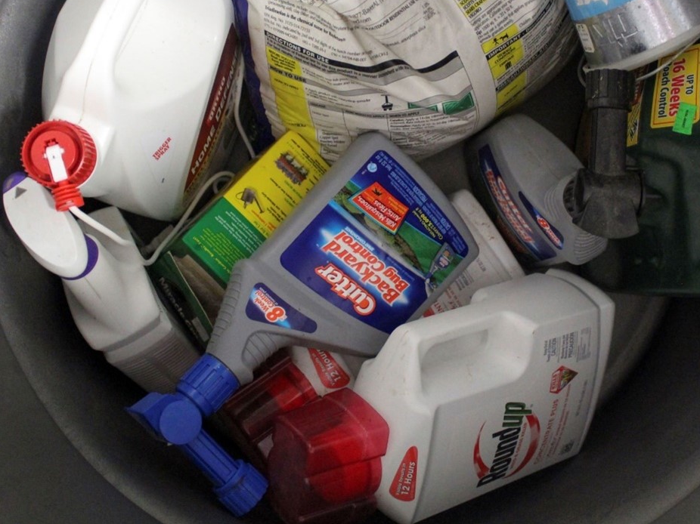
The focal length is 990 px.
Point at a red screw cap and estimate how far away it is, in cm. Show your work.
Location: (60, 160)
Opposite edges: (48, 121), (72, 207)
Span in pixels = √((72 - 48)² + (207 - 121)²) = 89 px
Physical span ≈ 6.6 cm
Distance = focal length × physical span / span in pixels = 990 × 6.6 / 89 = 73.4 cm
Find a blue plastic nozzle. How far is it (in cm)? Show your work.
Location: (193, 434)
Opposite edges: (178, 383), (247, 510)
Span in pixels = √((247 - 178)² + (510 - 383)²) = 145 px
Physical span ≈ 11.9 cm
Distance = focal length × physical span / span in pixels = 990 × 11.9 / 145 = 81.2 cm
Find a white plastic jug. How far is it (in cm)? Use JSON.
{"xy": [134, 89], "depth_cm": 80.4}
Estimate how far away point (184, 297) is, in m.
0.91
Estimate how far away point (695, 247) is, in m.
0.87
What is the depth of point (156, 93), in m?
0.81
